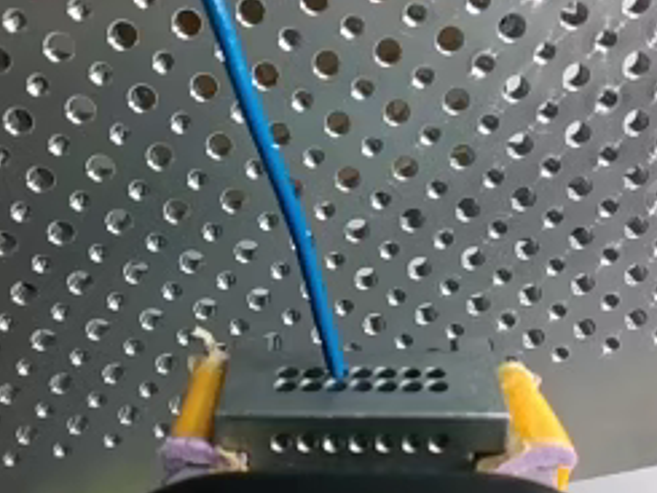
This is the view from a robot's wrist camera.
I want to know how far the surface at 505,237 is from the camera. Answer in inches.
The z-distance from the camera to the surface at 505,237 is 10.7 inches.
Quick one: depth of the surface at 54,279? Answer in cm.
The range from the camera to the surface at 54,279 is 27.3 centimeters.
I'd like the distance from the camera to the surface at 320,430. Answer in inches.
Seen from the camera, the surface at 320,430 lies at a depth of 4.1 inches.
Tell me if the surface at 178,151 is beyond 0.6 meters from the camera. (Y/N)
N
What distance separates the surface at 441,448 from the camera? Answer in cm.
The z-distance from the camera to the surface at 441,448 is 10.5 centimeters.
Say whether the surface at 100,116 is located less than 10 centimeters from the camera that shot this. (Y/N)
N
